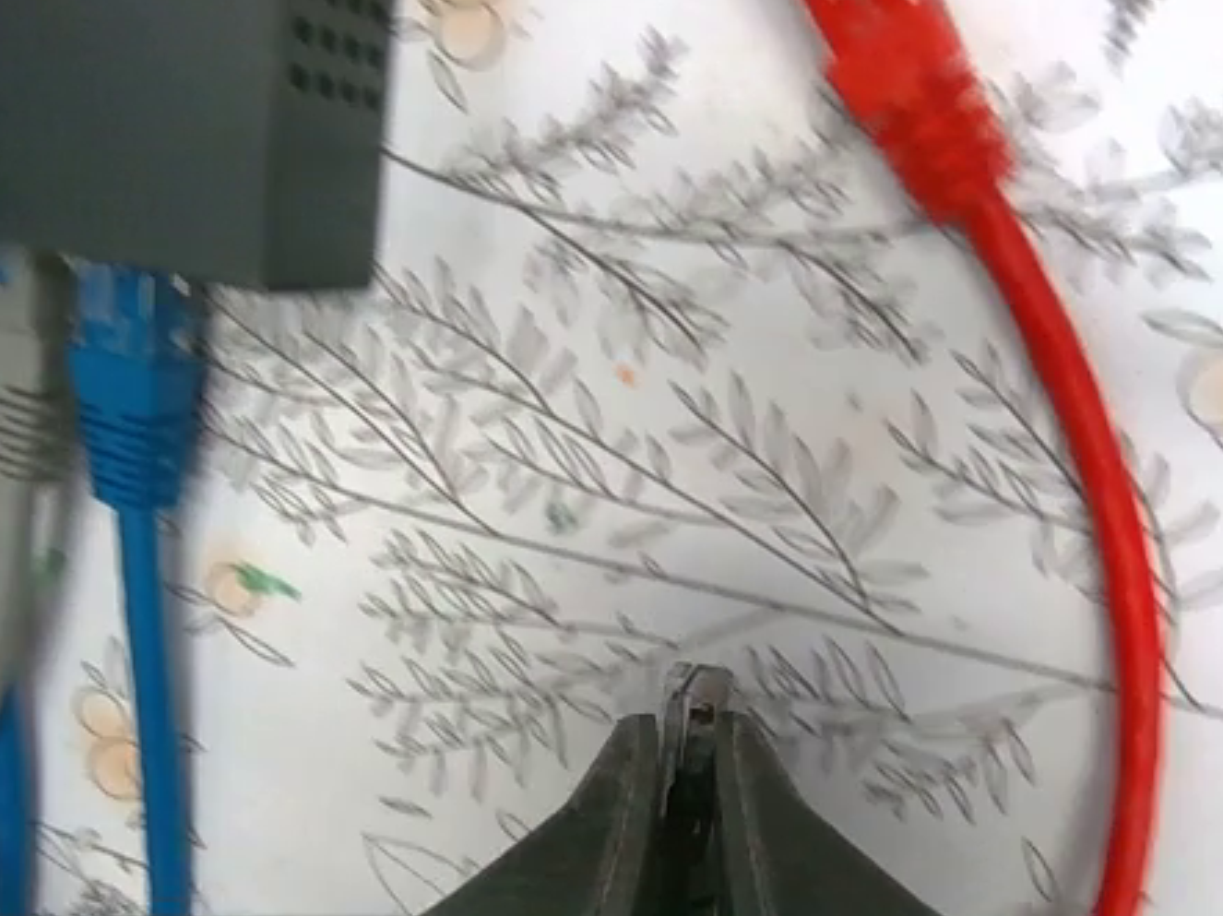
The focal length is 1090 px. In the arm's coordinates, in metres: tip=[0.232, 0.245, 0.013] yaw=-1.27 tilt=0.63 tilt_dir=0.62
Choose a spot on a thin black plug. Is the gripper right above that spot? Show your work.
Thin black plug: pixel (695, 712)
Going straight down, the gripper lands at: (690, 744)
Gap right in the picture ≈ 0.001 m
Gap up in the picture ≈ 0.005 m
Picture right, in the arm's axes = (cos(yaw), sin(yaw)) = (cos(-1.27), sin(-1.27)) = (0.296, -0.955)
Picture up, in the arm's axes = (-sin(yaw), cos(yaw)) = (0.955, 0.296)
Move = gap right · picture right + gap up · picture up = 0.001 · (0.296, -0.955) + 0.005 · (0.955, 0.296) = (0.005, 0.001) m
New position = tip + move = (0.232, 0.245) + (0.005, 0.001) = (0.237, 0.246) m
Length of the move = √(0.005² + 0.001²) = 0.005 m
Lined up (within 0.02 m)? 0.005 < 0.02, so yes
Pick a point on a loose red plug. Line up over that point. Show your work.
Loose red plug: pixel (881, 53)
Going straight down, the gripper lands at: (690, 744)
Gap right in the picture ≈ 0.023 m
Gap up in the picture ≈ 0.084 m
Picture right, in the arm's axes = (cos(yaw), sin(yaw)) = (cos(-1.27), sin(-1.27)) = (0.296, -0.955)
Picture up, in the arm's axes = (-sin(yaw), cos(yaw)) = (0.955, 0.296)
Move = gap right · picture right + gap up · picture up = 0.023 · (0.296, -0.955) + 0.084 · (0.955, 0.296) = (0.087, 0.003) m
New position = tip + move = (0.232, 0.245) + (0.087, 0.003) = (0.319, 0.248) m
Length of the move = √(0.087² + 0.003²) = 0.087 m
Lined up to begin with (within 0.02 m)? 0.087 ≥ 0.02, so no
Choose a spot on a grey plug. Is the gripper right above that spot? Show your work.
Grey plug: pixel (6, 386)
Going straight down, the gripper lands at: (690, 744)
Gap right in the picture ≈ -0.091 m
Gap up in the picture ≈ 0.049 m
Picture right, in the arm's axes = (cos(yaw), sin(yaw)) = (cos(-1.27), sin(-1.27)) = (0.296, -0.955)
Picture up, in the arm's axes = (-sin(yaw), cos(yaw)) = (0.955, 0.296)
Move = gap right · picture right + gap up · picture up = -0.091 · (0.296, -0.955) + 0.049 · (0.955, 0.296) = (0.020, 0.101) m
New position = tip + move = (0.232, 0.245) + (0.020, 0.101) = (0.252, 0.346) m
Length of the move = √(0.020² + 0.101²) = 0.103 m
Lined up (within 0.02 m)? 0.103 ≥ 0.02, so no
